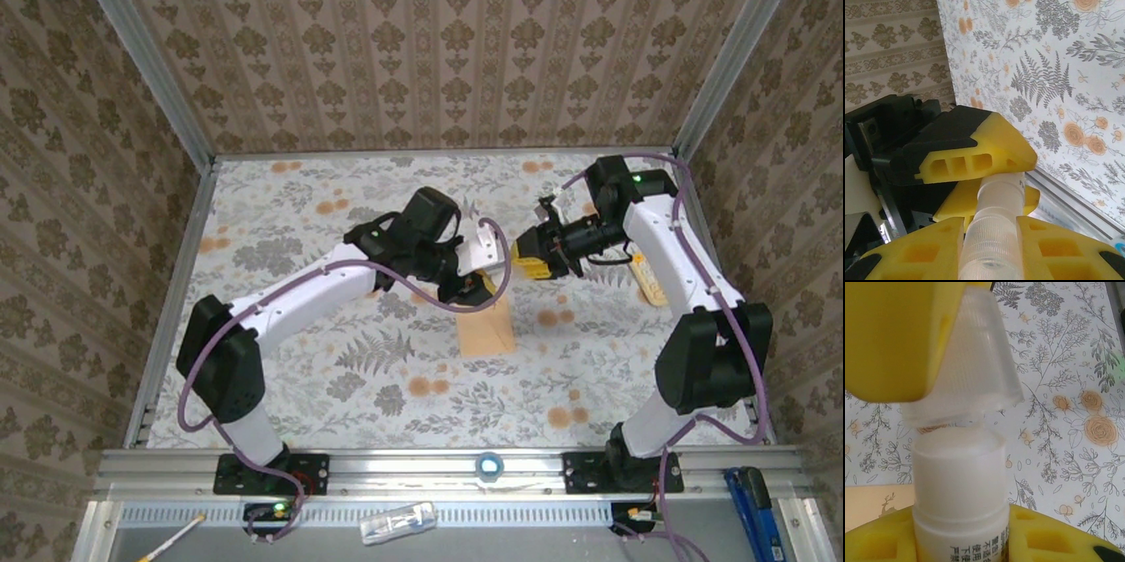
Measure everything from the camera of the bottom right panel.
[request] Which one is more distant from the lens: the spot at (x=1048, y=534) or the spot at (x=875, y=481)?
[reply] spot at (x=875, y=481)
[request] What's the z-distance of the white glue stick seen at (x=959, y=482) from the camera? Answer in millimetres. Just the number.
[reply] 57
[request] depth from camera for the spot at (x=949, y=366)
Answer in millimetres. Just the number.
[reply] 53
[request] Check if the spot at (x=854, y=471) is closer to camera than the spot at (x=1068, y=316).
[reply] Yes.
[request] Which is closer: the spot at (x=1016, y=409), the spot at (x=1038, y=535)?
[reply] spot at (x=1038, y=535)
